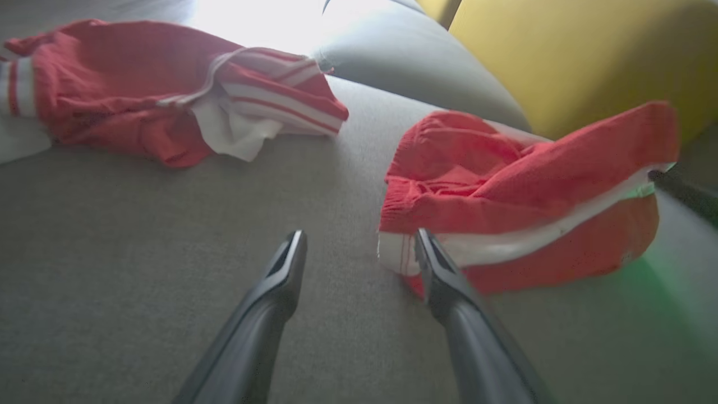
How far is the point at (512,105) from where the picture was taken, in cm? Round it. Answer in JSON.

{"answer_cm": 67}

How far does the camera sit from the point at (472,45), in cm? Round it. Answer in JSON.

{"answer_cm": 110}

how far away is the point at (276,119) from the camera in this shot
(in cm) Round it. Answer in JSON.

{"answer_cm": 22}

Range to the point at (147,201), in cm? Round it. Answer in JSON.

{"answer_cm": 16}

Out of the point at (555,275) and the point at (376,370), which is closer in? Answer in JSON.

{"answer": "point at (376,370)"}

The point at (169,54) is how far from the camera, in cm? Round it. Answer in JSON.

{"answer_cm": 21}

